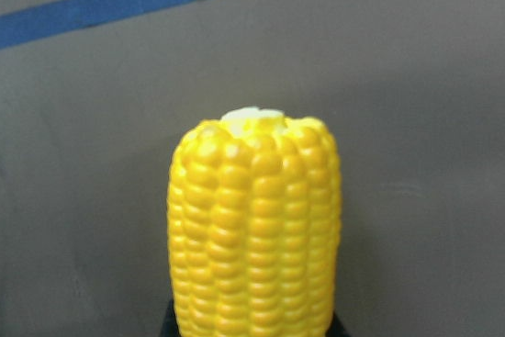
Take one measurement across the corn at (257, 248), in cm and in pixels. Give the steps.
Actual size ≈ 4.5 cm
Edge pixels: (169, 248), (336, 248)
Apparent size = 336 - 169 = 167 px
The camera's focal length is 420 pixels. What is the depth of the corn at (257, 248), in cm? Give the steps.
Depth = focal length × actual size / apparent size = 420 × 4.5 / 167 = 11.3 cm
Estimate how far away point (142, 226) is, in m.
0.152
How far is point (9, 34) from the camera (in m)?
0.138
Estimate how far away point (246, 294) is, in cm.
11.1
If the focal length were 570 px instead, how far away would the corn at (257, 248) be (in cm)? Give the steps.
Depth = focal length × actual size / apparent size = 570 × 4.5 / 167 = 15.4 cm
